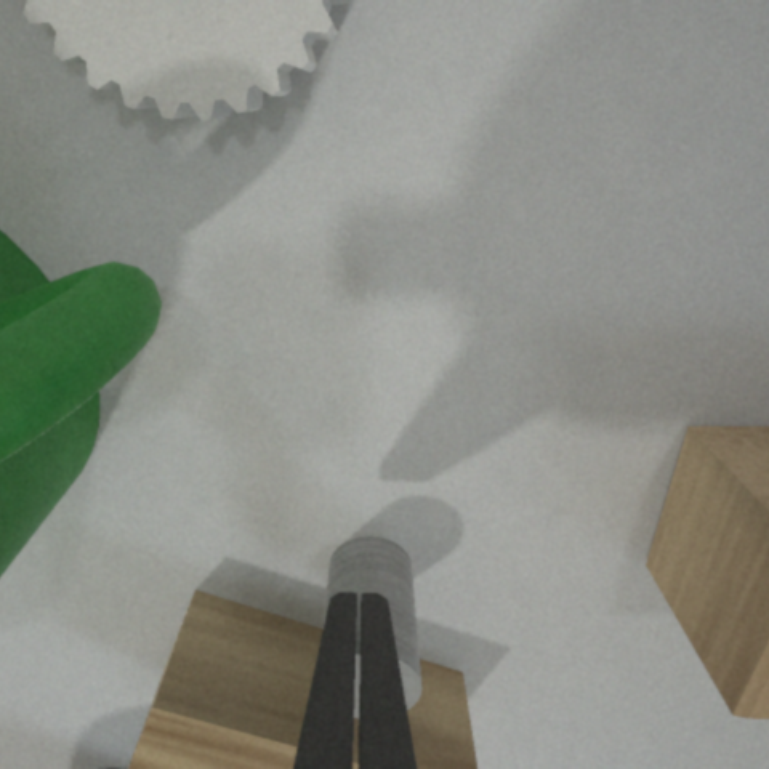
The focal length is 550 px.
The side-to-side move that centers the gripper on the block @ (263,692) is 22 millimetres left.
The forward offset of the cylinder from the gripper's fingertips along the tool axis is 13 millimetres.
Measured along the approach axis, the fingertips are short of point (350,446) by 26 millimetres.
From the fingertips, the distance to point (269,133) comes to 86 millimetres.
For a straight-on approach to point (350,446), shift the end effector 3 millimetres left and 18 millimetres up.
